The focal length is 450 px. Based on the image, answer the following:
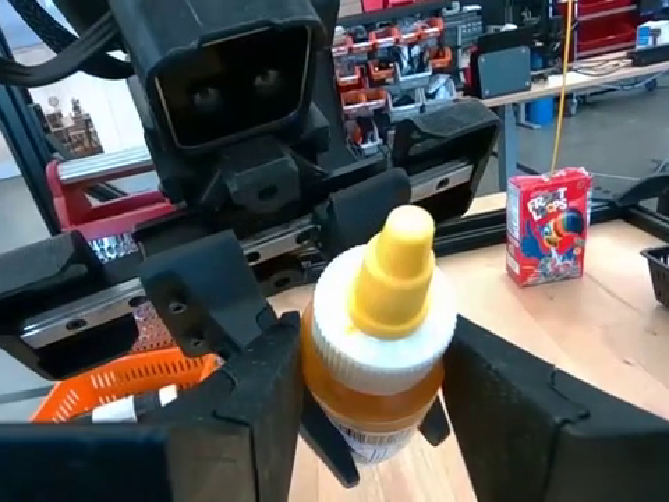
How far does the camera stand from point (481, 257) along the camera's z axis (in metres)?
0.601

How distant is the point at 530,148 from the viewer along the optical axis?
3.602 m

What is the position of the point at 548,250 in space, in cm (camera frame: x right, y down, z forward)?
(23.3, -0.1, 49.6)

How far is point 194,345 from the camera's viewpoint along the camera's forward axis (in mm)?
147

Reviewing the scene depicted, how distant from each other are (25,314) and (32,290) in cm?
1.4

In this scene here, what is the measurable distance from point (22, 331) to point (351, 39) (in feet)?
7.089

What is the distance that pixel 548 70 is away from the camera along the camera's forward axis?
2.259 m

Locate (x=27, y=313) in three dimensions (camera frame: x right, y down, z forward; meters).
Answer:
(-0.090, 0.018, 0.128)

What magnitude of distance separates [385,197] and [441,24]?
87.58 inches

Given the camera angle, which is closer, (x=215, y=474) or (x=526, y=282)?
(x=215, y=474)

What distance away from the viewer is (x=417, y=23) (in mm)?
2063

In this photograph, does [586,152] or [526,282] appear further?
[586,152]

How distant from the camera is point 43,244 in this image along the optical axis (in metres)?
0.127

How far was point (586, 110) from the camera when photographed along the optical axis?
450.1cm

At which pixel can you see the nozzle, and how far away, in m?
[392, 264], 0.074 m

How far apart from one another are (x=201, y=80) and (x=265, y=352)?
0.076 m

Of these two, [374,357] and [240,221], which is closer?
[374,357]

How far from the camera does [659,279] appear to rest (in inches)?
16.83
